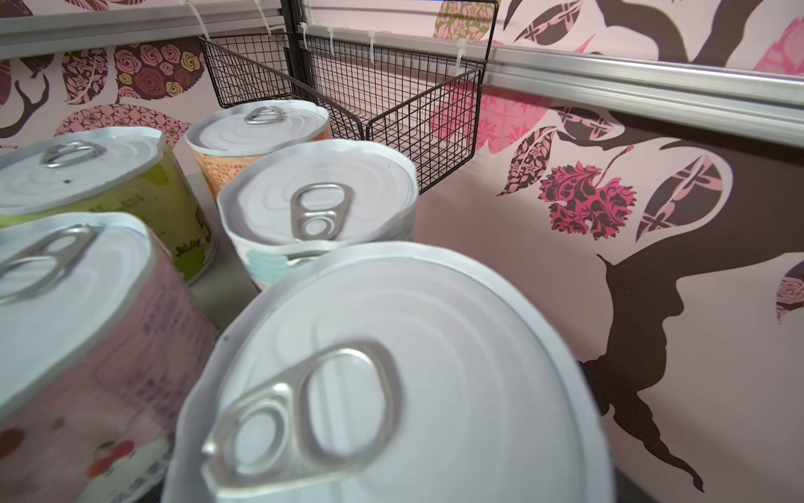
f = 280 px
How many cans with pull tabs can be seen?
Five cans

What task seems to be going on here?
The camera is close above a group of cans, perhaps to pick one up or put one in place.

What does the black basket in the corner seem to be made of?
Metal wire

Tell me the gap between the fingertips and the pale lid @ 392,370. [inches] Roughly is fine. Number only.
2

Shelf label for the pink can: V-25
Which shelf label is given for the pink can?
The pink can's shelf label is V-25.

